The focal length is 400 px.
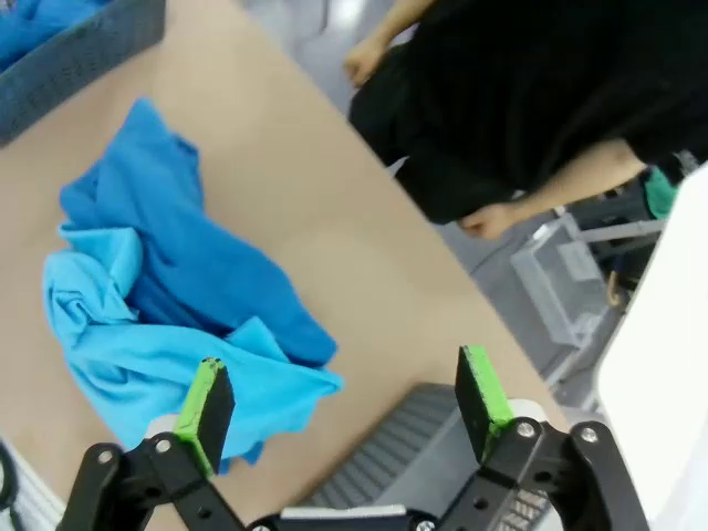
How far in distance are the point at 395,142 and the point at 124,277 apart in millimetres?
528

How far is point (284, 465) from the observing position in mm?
423

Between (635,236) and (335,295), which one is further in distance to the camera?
(635,236)

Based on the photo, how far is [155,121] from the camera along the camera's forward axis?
0.323 m

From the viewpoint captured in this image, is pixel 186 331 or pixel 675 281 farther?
pixel 675 281

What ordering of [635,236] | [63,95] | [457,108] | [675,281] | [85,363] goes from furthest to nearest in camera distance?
1. [635,236]
2. [675,281]
3. [457,108]
4. [63,95]
5. [85,363]

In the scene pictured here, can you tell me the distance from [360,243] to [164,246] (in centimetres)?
25.7

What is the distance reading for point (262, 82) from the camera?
479 mm

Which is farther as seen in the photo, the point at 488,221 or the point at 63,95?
the point at 488,221

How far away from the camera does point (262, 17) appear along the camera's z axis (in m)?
1.444

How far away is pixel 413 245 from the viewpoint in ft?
1.700

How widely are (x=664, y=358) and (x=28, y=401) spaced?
1135mm

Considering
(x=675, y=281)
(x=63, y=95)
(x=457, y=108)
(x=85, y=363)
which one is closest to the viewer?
(x=85, y=363)

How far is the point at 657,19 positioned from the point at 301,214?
1.581 ft

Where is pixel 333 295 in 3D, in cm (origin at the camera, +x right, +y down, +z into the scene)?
(-2.9, 2.8, 47.1)

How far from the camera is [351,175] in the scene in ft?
1.646

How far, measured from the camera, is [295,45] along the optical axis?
4.838 feet

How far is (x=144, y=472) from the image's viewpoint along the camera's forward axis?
8.4 cm

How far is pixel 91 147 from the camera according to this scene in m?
0.390

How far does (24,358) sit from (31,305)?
61 millimetres

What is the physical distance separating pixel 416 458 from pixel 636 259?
1952 mm

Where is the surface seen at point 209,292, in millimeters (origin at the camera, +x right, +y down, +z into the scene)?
(-116, 16, 297)

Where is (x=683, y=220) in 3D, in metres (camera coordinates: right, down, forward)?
(0.898, -0.143, 0.845)
